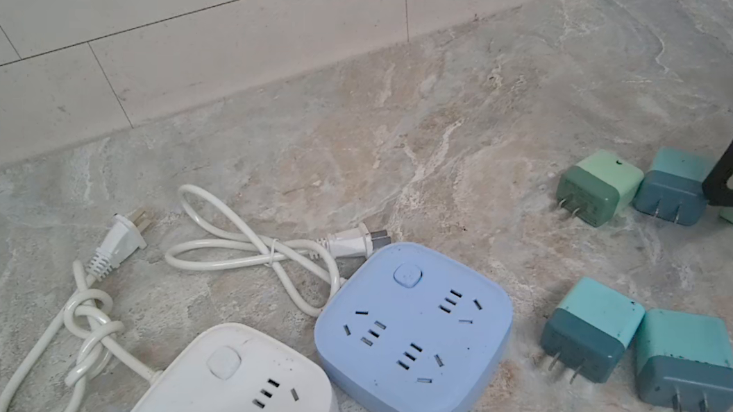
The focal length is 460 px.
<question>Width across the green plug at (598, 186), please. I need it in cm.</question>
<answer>4.5</answer>
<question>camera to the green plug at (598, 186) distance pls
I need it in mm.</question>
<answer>325</answer>
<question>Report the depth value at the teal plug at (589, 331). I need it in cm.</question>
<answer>25.8</answer>
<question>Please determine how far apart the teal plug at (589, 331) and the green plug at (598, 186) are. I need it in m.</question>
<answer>0.116</answer>
